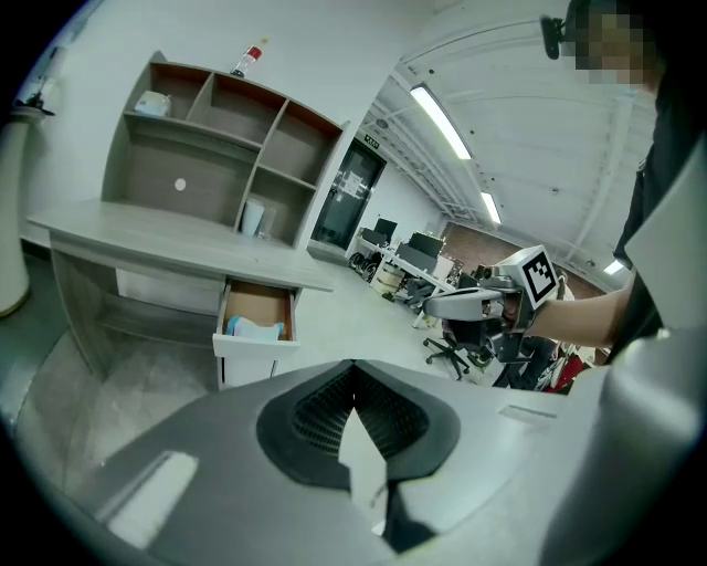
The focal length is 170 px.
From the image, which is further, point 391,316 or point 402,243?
point 402,243

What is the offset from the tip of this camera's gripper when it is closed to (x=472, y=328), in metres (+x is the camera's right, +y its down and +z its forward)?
(0.180, 0.025, 0.116)

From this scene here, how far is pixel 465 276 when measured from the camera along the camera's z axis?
1.492 m

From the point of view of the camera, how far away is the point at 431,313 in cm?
21.1

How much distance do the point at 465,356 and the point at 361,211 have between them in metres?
3.695

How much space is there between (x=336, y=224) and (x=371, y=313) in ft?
8.154

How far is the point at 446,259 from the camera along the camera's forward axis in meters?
2.281

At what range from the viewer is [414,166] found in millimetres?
3534

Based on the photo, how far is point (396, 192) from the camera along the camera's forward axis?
408.9 cm

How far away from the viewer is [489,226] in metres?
4.290

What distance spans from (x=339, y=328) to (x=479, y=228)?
5.621m

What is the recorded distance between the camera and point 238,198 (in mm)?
591

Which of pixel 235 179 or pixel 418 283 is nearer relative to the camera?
pixel 235 179

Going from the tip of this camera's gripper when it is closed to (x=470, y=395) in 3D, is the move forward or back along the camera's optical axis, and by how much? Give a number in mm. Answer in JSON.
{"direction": "back", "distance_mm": 58}

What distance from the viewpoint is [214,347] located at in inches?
11.75

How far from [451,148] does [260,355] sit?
12.208 feet

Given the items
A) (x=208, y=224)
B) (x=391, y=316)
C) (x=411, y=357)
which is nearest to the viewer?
(x=208, y=224)

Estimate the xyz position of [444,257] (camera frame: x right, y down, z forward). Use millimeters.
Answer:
(1397, -344, 2360)

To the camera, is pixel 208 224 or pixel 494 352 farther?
pixel 208 224

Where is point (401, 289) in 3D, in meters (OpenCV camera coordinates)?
(1.099, 0.220, 3.716)

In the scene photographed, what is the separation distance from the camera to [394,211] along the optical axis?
4316 millimetres

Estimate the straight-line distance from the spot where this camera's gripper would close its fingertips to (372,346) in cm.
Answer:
157.6

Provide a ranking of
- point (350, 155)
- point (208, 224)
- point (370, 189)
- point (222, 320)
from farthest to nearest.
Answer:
point (370, 189)
point (350, 155)
point (208, 224)
point (222, 320)

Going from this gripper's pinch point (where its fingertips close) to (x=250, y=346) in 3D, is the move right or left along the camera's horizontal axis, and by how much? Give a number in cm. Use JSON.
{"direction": "left", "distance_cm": 24.6}

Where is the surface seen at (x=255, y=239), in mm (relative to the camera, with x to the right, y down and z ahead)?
(-393, -162, 608)

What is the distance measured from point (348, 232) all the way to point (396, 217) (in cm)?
145.3

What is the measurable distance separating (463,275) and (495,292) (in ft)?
5.435
